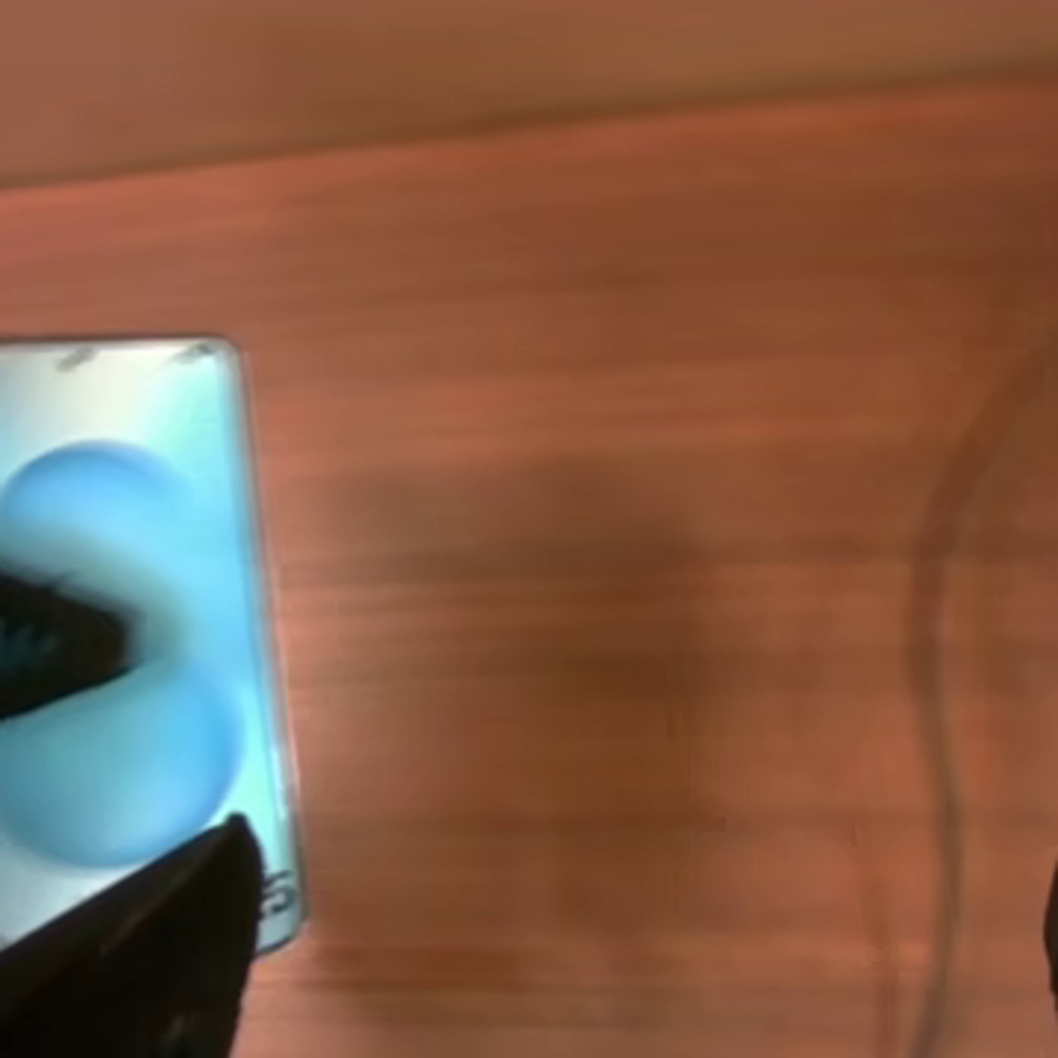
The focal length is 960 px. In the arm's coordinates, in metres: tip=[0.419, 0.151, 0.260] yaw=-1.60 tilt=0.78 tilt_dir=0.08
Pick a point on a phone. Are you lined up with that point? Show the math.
Phone: pixel (72, 436)
Going straight down, the gripper lands at: (731, 874)
Offset right in the image: about -0.140 m
Offset up in the image: about 0.091 m
Image right, in the arm's axes = (cos(yaw), sin(yaw)) = (cos(-1.60), sin(-1.60)) = (-0.029, -1.000)
Image up, in the arm's axes = (-sin(yaw), cos(yaw)) = (1.000, -0.029)
Move = offset right * image right + offset up * image up = -0.140 * (-0.029, -1.000) + 0.091 * (1.000, -0.029) = (0.095, 0.137) m
Goal = tip + move = (0.419, 0.151) + (0.095, 0.137) = (0.514, 0.288) m
Length of the move = sqrt(0.095^2 + 0.137^2) = 0.167 m
Lined up (within 0.02 m)? 0.167 >= 0.02, so no
